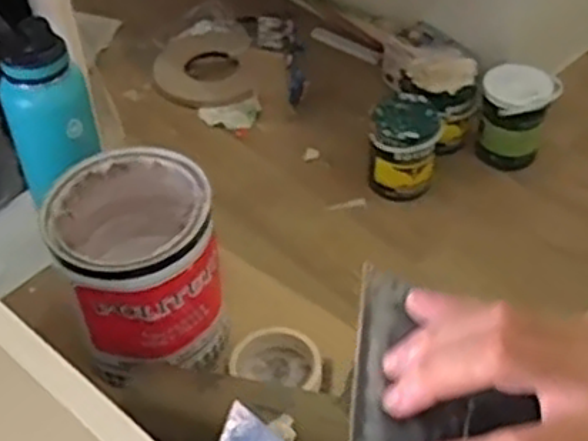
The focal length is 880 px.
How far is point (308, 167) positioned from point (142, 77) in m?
0.572

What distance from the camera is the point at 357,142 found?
7.254 feet

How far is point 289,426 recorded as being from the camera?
79.6 centimetres

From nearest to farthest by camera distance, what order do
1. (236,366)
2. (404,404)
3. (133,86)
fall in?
(404,404)
(236,366)
(133,86)

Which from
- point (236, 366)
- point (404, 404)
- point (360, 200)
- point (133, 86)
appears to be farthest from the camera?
point (133, 86)

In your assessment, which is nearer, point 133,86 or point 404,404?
point 404,404

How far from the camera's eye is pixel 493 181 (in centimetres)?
220.5

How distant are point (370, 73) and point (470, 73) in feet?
1.137

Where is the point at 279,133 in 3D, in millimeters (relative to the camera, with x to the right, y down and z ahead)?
(-38, -224, 2255)

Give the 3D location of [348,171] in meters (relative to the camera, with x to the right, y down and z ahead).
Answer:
(0.138, -0.122, 2.204)

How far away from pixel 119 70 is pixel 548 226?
1243 millimetres

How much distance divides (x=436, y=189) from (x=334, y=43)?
641mm

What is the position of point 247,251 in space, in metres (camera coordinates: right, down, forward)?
(-0.110, 0.075, 2.085)

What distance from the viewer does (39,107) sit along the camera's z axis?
917 millimetres

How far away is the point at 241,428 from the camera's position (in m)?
0.347

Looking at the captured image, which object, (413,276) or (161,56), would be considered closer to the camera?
(413,276)

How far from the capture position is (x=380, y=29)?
239.8 centimetres

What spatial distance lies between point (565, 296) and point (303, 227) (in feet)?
2.263

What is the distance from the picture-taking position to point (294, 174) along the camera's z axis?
226.0 centimetres

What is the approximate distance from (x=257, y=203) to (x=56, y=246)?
1.518 meters

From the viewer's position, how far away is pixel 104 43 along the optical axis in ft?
8.824

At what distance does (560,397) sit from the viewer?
1.095 ft

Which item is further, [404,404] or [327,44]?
[327,44]
